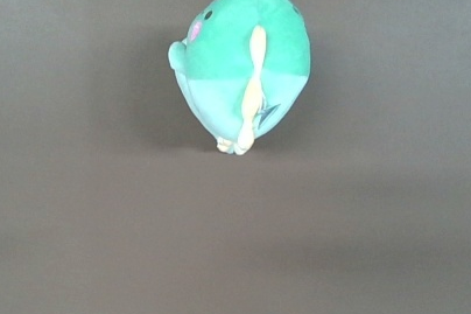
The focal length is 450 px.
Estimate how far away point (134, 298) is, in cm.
59.3
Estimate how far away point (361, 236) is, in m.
0.56
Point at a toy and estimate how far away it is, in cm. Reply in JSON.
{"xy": [240, 62], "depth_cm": 34.0}
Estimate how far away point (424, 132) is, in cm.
52.7
